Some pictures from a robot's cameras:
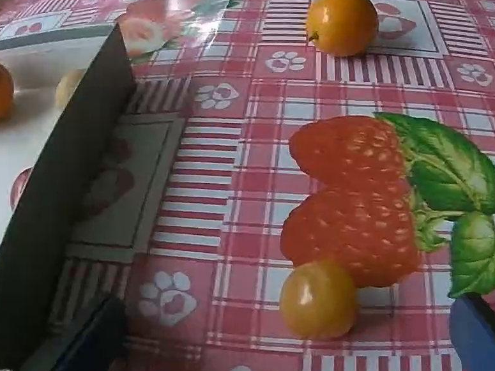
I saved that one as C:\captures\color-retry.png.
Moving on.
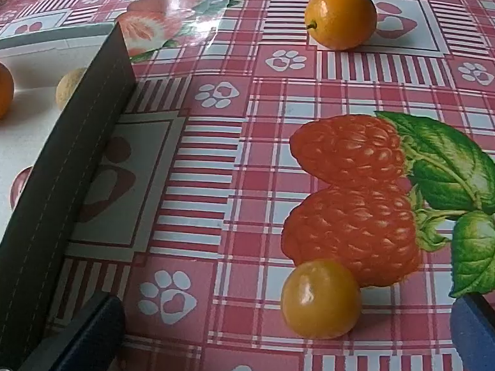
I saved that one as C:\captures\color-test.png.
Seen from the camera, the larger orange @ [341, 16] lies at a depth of 0.170 m.
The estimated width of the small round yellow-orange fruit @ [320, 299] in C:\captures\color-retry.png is 0.021 m.
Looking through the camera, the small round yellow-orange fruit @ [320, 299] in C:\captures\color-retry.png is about 0.098 m away.
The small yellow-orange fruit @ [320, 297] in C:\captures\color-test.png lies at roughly 0.098 m from the camera.
